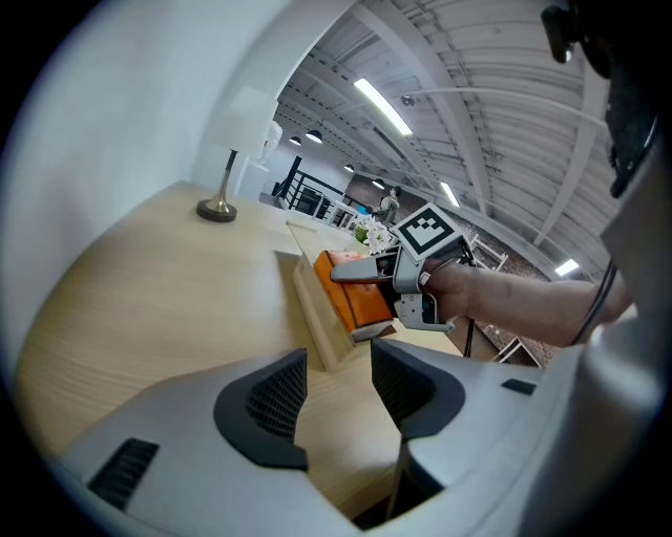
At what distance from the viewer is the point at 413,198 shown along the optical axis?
482.4cm

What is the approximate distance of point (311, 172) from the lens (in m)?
5.075

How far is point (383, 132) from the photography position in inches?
110.12

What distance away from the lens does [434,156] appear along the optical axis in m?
2.903

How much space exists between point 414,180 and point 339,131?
2.863 metres

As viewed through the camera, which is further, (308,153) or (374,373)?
(308,153)

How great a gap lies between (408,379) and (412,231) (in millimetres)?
169

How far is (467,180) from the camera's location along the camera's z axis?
282.9 centimetres

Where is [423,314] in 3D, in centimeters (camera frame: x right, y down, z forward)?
(10.3, 5.7, 17.2)

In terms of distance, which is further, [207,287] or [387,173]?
[387,173]

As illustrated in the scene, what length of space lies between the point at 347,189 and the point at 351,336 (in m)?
6.513

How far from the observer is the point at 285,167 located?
183.30 inches

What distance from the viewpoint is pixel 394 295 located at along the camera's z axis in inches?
8.77

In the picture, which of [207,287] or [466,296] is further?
[207,287]

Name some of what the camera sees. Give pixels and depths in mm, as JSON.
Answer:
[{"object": "pack", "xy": [358, 298], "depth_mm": 219}, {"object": "container", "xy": [320, 314], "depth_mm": 253}]

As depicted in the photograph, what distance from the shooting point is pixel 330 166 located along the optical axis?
17.087ft

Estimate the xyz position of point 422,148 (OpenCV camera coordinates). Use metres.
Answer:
(1.939, -2.710, 2.866)

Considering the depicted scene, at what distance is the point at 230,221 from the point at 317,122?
5.545 m
